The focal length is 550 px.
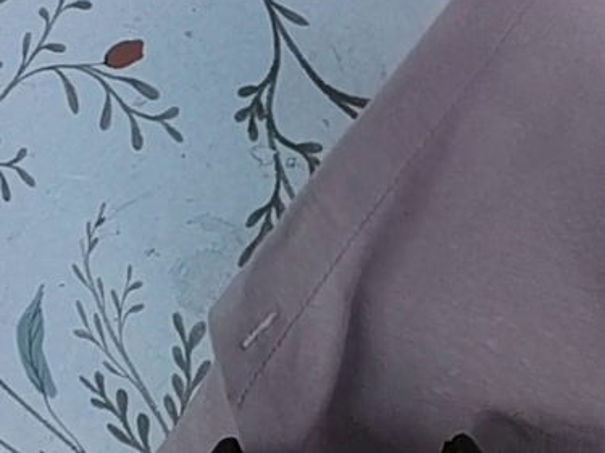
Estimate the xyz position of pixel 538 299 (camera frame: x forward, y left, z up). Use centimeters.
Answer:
(10.9, -5.0, -1.6)

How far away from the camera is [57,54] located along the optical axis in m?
0.134

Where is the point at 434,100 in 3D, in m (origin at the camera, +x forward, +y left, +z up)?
(0.114, -0.029, 0.027)

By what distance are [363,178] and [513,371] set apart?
53mm

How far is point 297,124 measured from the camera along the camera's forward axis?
12.3 cm

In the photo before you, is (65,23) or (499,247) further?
(65,23)

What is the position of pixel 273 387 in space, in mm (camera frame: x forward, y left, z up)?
(115, 6, -35)

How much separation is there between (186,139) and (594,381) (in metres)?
0.109

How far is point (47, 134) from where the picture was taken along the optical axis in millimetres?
133

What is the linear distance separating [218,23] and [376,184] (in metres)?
0.056

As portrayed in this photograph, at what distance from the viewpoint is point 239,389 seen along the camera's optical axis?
118 millimetres

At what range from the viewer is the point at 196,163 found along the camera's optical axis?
12.6cm

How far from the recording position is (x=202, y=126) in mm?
126

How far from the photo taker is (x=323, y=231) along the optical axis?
0.116 m

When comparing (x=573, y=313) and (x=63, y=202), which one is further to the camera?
(x=63, y=202)

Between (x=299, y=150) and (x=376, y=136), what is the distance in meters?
0.018

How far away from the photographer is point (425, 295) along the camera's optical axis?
0.112 metres

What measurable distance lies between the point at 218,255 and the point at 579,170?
0.083 meters

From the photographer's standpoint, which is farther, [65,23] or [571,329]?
[65,23]

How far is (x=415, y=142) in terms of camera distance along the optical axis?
115 mm

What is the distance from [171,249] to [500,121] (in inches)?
3.13
